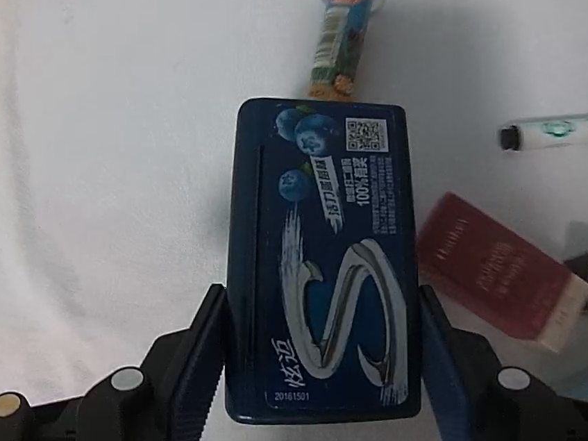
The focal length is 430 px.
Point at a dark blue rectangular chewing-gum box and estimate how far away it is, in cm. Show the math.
Pixel: (323, 262)
Edges: (227, 261), (417, 264)
Size in the image = √((417 − 227)² + (264 − 261)²) = 190 px
True size ≈ 4.9 cm
Depth = focal length × true size ÷ size in the image = 430 × 4.9 ÷ 190 = 11.1 cm
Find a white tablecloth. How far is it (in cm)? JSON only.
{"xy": [42, 215], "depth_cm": 17.6}
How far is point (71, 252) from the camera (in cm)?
17.0
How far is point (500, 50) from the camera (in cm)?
18.8
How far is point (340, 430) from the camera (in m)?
0.144
